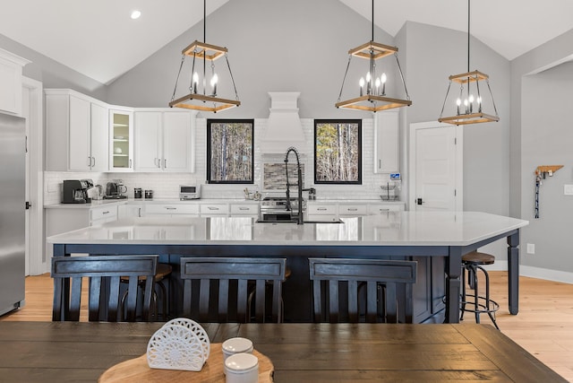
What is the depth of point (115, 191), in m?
6.852
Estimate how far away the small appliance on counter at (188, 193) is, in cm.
687.1
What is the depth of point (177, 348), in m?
1.197
